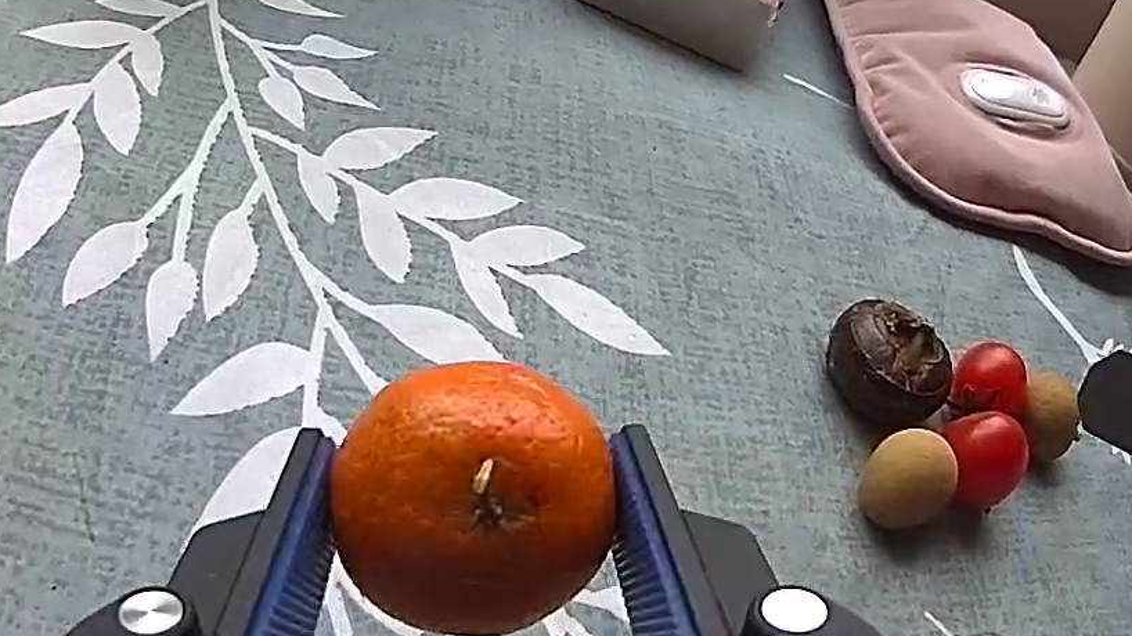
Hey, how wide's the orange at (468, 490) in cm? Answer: 3.7
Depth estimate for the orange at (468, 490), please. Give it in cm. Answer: 10.1
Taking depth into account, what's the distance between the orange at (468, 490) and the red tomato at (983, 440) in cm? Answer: 17.4
